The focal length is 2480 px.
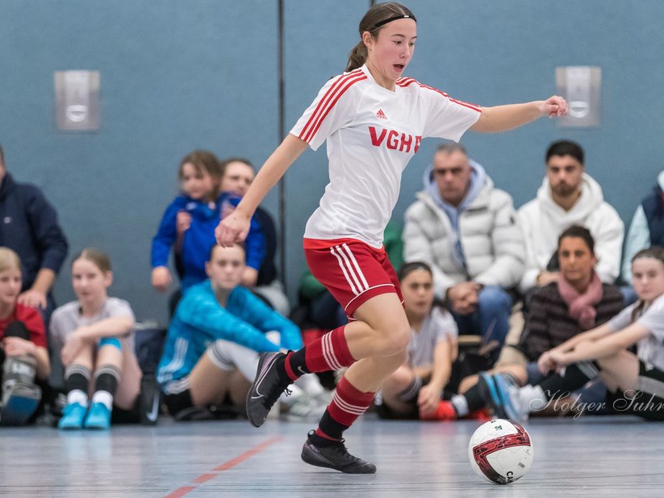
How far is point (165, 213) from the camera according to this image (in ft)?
60.0

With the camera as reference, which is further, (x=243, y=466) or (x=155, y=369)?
(x=155, y=369)

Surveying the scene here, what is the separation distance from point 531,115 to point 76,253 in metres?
9.78

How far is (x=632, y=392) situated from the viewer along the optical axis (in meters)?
15.6

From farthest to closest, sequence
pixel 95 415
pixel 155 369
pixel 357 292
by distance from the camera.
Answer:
pixel 155 369
pixel 95 415
pixel 357 292

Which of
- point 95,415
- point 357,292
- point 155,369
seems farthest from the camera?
point 155,369

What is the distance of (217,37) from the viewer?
67.2ft

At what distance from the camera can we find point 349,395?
10.3 metres

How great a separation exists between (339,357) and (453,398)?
6.03 m

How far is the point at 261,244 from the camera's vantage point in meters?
18.5

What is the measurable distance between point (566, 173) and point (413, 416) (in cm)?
251

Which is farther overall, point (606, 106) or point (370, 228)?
point (606, 106)

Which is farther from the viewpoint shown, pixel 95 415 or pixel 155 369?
pixel 155 369

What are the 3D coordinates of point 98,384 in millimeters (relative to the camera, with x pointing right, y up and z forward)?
(-1497, -867, 15878)

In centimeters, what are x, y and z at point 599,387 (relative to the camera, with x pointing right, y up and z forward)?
(173, -89, 1599)

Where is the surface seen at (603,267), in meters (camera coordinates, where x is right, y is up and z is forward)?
(1.95, -0.13, 17.79)

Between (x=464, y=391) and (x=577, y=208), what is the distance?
8.43 ft

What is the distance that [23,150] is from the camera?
20.5 m

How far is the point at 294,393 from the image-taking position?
53.7 ft

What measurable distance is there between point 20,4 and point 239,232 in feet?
37.1

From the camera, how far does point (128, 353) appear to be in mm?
16400

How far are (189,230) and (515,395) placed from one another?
12.0ft

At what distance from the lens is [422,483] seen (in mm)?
9577
